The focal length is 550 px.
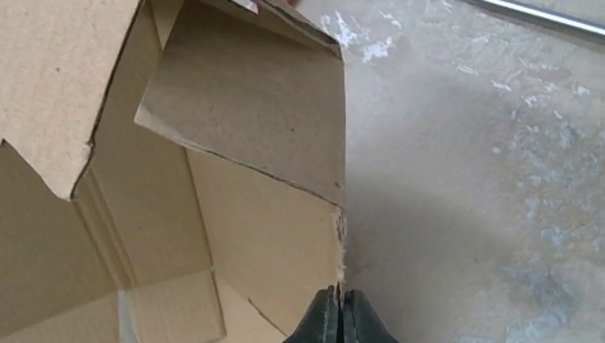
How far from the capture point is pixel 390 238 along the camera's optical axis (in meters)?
0.251

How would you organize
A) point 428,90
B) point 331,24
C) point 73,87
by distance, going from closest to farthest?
1. point 73,87
2. point 428,90
3. point 331,24

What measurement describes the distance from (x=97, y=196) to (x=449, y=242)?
0.496ft

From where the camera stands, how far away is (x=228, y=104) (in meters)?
0.127

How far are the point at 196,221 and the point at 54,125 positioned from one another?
0.156 metres

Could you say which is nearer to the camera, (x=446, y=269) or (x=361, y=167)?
(x=446, y=269)

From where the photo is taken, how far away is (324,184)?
0.123 m

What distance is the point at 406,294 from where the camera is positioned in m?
0.243

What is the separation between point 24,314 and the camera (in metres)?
0.261

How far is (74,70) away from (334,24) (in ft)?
0.644

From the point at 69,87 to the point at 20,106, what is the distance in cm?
1.5

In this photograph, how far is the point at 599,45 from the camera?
0.691ft

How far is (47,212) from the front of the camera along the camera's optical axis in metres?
0.237

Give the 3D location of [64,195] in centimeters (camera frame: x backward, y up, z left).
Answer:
(-10.5, -0.4, 4.3)

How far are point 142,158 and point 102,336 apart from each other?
10.2cm

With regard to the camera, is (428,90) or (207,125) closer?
(207,125)

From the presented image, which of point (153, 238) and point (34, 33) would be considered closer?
point (34, 33)

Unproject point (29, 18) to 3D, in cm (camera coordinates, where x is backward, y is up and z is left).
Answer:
(-11.3, 3.0, 5.3)

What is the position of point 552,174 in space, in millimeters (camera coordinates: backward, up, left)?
(-214, -1, -101)

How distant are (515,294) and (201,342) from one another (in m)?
0.156

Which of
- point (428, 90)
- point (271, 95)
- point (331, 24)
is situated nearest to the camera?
point (271, 95)

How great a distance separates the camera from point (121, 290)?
0.910 feet

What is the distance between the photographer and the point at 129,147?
0.749ft
